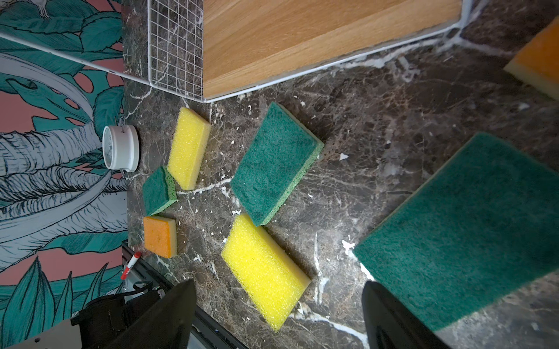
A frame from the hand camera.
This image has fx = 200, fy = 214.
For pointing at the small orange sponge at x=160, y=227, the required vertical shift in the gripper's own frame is down.
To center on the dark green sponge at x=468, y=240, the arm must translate right.
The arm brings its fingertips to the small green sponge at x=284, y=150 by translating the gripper 1.0 centimeters right, 2.1 centimeters up and 13.4 centimeters forward.
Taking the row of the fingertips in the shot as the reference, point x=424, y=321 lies below it.
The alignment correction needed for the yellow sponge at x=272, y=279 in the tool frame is 0.3 centimeters left and 10.2 centimeters down.
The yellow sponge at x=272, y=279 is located 13.4 centimeters from the end effector's fingertips.
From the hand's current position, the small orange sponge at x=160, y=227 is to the left.
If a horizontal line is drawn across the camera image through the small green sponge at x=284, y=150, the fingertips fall below it.
